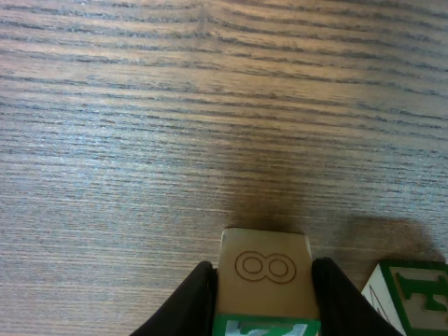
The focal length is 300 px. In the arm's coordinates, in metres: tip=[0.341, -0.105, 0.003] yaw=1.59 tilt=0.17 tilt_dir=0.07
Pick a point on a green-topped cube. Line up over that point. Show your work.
Green-topped cube: at (265, 266)
Where the gripper would land: (263, 276)
Gap right in the picture ~ 0.001 m
Gap up in the picture ~ 0.006 m
Picture right, in the arm's axes = (cos(yaw), sin(yaw)) = (cos(1.59), sin(1.59)) = (-0.019, 1.000)
Picture up, in the arm's axes = (-sin(yaw), cos(yaw)) = (-1.000, -0.019)
Move = gap right * picture right + gap up * picture up = 0.001 * (-0.019, 1.000) + 0.006 * (-1.000, -0.019) = (-0.006, 0.001) m
Goal = tip + move = (0.341, -0.105) + (-0.006, 0.001) = (0.335, -0.104) m
Length of the move = sqrt((-0.006)**2 + 0.001**2) = 0.006 m
Already lined up (within 0.02 m)? 0.006 < 0.02, so yes
